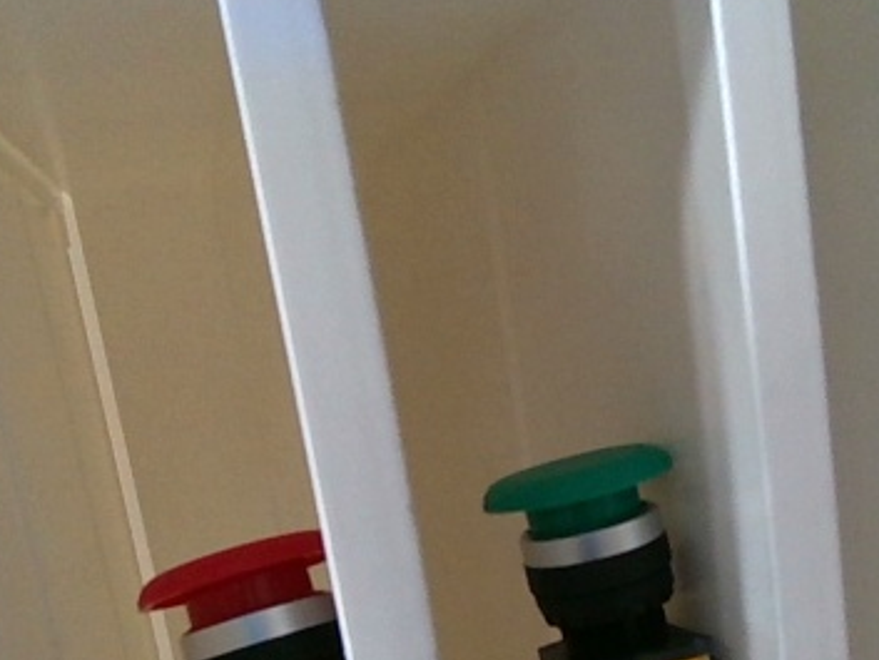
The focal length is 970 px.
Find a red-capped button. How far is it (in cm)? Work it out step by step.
Location: (252, 576)
Edge pixels: (223, 550), (243, 614)
Size in the image = √((243 − 223)² + (614 − 550)²) = 67 px
Actual size ≈ 1.2 cm
Depth = focal length × actual size / size in the image = 970 × 1.2 / 67 = 17.4 cm
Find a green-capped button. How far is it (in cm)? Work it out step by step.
Location: (578, 494)
Edge pixels: (511, 512), (667, 470)
Size in the image = √((667 − 511)² + (512 − 470)²) = 162 px
Actual size ≈ 3.1 cm
Depth = focal length × actual size / size in the image = 970 × 3.1 / 162 = 18.6 cm
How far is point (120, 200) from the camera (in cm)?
39.1
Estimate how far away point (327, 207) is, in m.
0.118
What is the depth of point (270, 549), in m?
0.174
